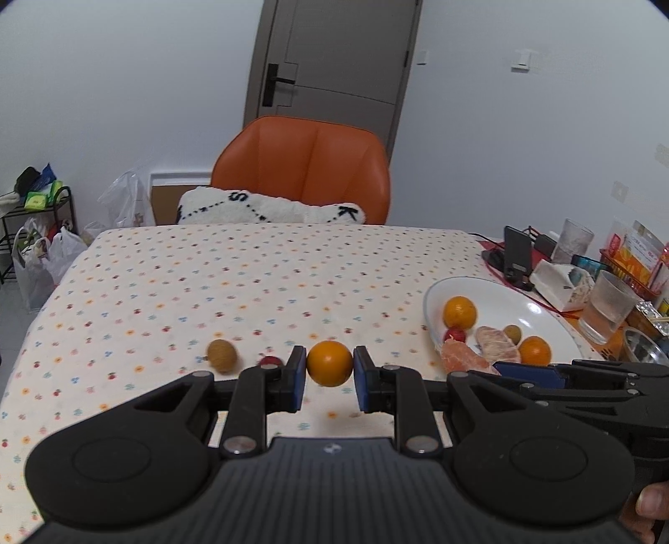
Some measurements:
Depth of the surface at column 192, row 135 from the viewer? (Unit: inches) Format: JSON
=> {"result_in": 53.6}
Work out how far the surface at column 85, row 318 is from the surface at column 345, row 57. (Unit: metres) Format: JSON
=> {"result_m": 1.695}
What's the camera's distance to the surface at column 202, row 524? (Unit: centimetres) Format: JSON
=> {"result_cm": 3.5}
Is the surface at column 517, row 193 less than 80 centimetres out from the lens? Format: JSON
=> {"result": false}
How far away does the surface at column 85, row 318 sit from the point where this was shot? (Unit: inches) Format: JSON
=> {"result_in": 9.5}
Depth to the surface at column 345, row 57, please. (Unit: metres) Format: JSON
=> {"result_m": 1.361}
